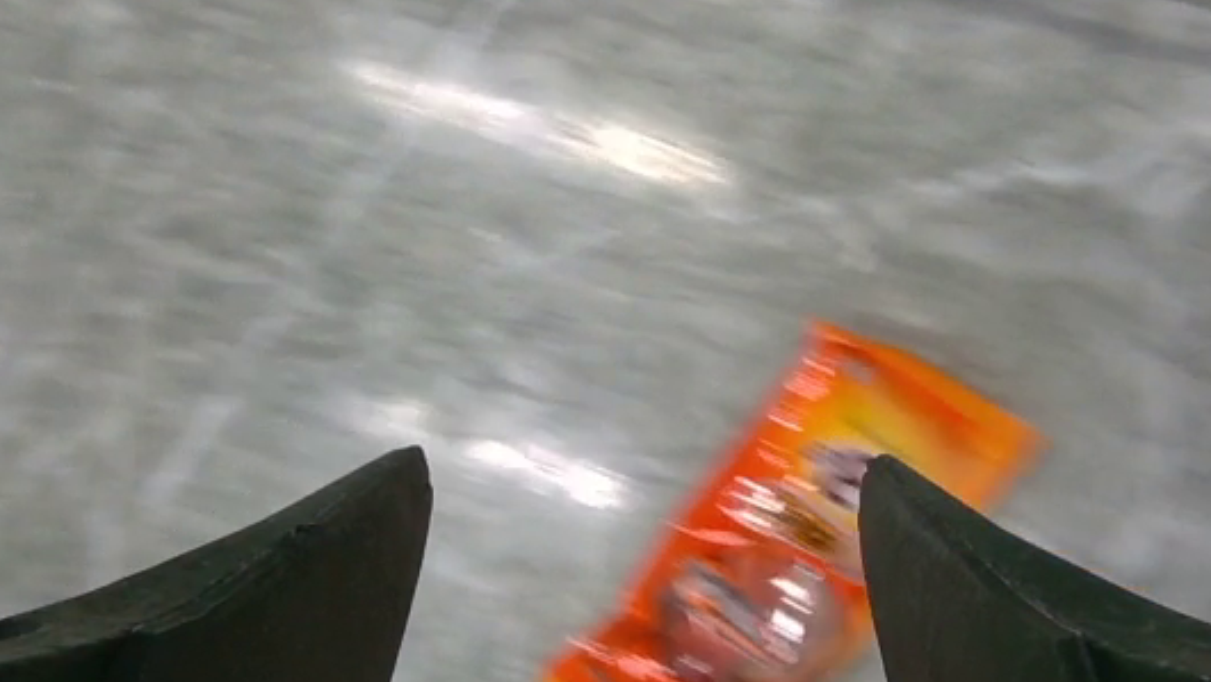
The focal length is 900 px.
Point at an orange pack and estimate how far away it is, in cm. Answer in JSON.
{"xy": [746, 607], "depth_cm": 27.7}
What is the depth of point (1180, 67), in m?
0.26
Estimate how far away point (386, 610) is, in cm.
12.7
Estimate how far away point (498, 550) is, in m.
0.32
